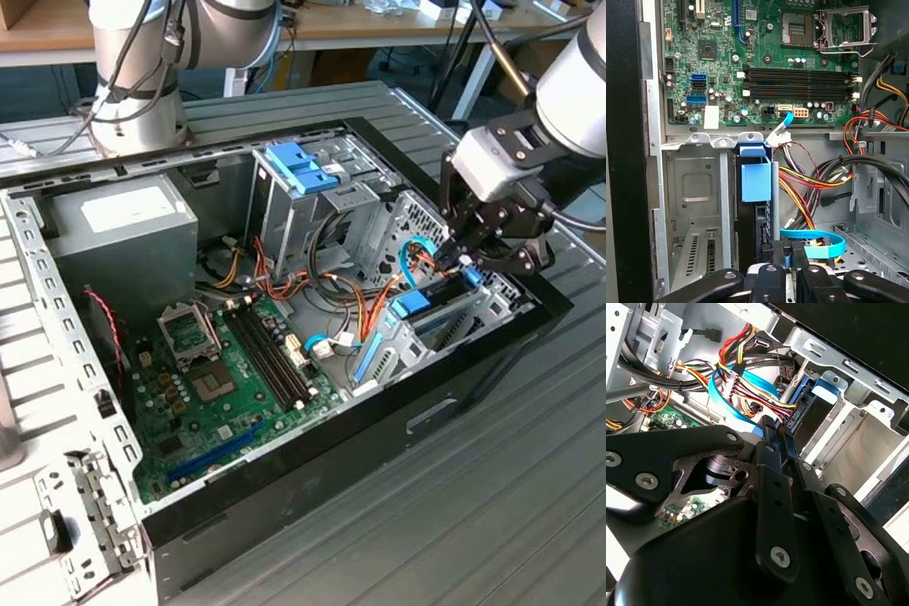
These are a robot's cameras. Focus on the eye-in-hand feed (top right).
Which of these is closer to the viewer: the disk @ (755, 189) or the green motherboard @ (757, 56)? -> the disk
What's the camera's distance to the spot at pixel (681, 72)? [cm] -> 29.0 centimetres
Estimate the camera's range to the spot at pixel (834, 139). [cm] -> 33.1 centimetres
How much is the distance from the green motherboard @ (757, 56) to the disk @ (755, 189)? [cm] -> 19.3 centimetres
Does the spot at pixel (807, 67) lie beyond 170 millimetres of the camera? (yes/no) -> yes
